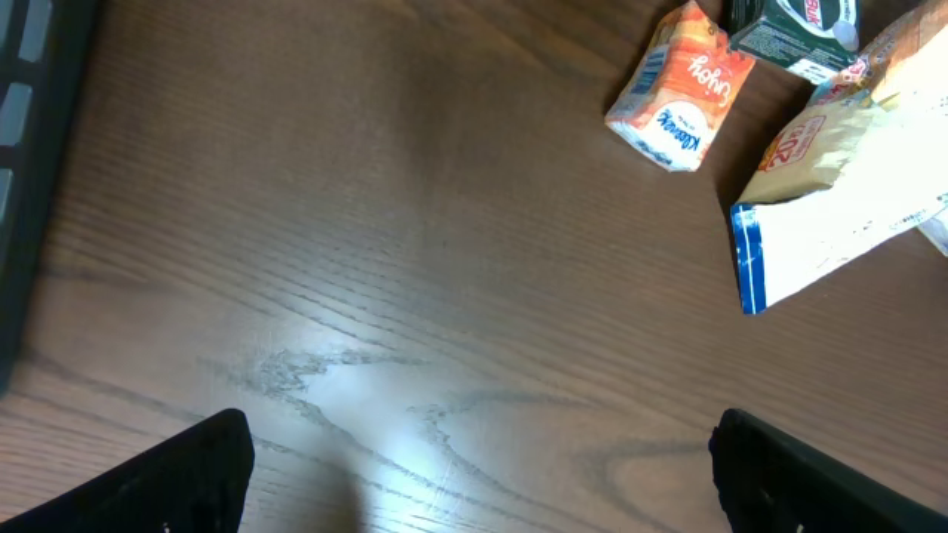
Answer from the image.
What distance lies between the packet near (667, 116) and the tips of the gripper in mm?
211 mm

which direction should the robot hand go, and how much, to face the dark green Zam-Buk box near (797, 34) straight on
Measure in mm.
160 mm to the right, 72 mm up

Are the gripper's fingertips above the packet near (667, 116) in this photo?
no

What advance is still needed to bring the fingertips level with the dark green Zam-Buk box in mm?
194 mm

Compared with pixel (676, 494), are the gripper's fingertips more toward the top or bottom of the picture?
top

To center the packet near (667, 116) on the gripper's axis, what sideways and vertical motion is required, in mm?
97 mm to the right, 34 mm up

